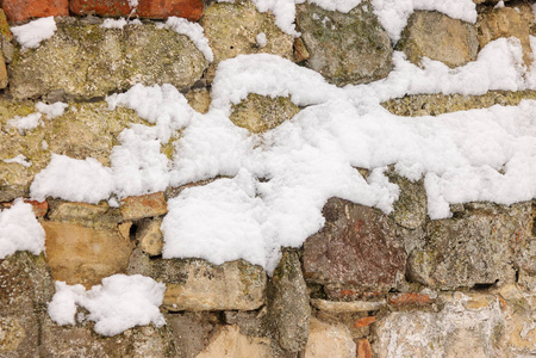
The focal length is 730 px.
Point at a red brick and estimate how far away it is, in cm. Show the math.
Pixel: (410, 300)
Opposite edges: (390, 300), (432, 300)
Size in the image = 432 − 390 = 42 px
Physical size ≈ 11.1 cm
Depth = focal length × physical size ÷ size in the image = 730 × 11.1 ÷ 42 = 192.9 cm
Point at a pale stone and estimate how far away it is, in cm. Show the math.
Pixel: (85, 253)
Opposite edges: (45, 245), (128, 260)
Size in the image = √((128 − 45)² + (260 − 245)²) = 84 px
Physical size ≈ 18.0 cm
Depth = focal length × physical size ÷ size in the image = 730 × 18.0 ÷ 84 = 156.4 cm
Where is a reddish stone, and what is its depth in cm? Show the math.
Pixel: (355, 248)
Opposite edges: (307, 239), (405, 259)
Size in the image = √((405 − 307)² + (259 − 239)²) = 100 px
Physical size ≈ 24.0 cm
Depth = focal length × physical size ÷ size in the image = 730 × 24.0 ÷ 100 = 175.2 cm
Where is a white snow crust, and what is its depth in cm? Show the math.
Pixel: (111, 303)
Opposite edges: (49, 306), (161, 301)
Size in the image = √((161 − 49)² + (306 − 301)²) = 112 px
Physical size ≈ 23.8 cm
Depth = focal length × physical size ÷ size in the image = 730 × 23.8 ÷ 112 = 155.1 cm
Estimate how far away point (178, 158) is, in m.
1.687
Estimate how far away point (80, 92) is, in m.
1.594
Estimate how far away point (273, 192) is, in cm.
174.6
